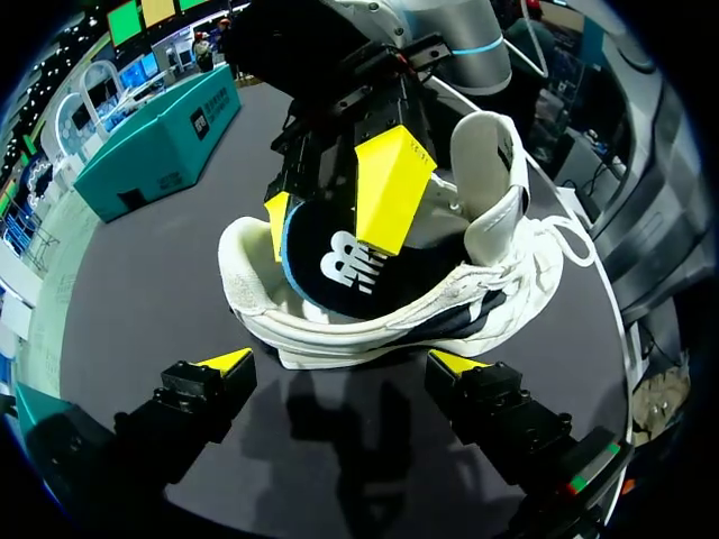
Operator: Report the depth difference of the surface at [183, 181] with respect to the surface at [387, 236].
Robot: Approx. 22.2 centimeters
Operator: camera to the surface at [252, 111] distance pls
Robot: Approx. 45.5 centimeters
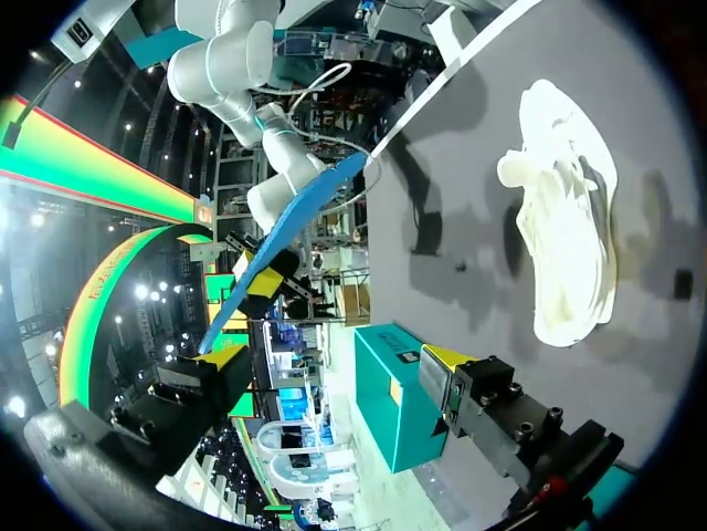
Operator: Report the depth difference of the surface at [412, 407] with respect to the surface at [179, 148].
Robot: Approx. -437.4 centimeters
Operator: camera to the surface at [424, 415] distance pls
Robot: Approx. 39.5 centimeters
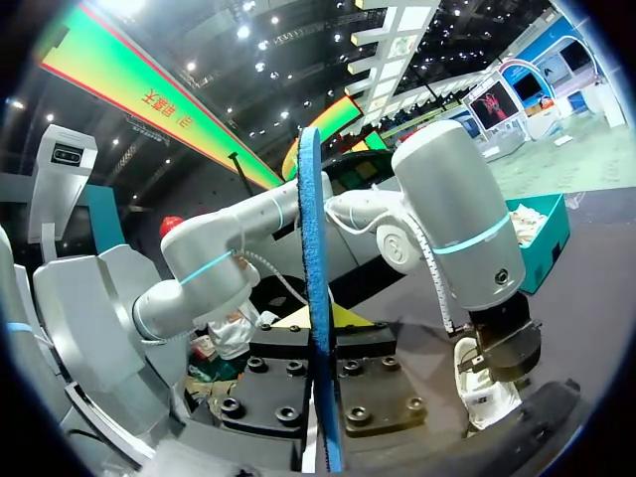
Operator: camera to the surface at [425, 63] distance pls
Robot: Approx. 516.6 centimeters
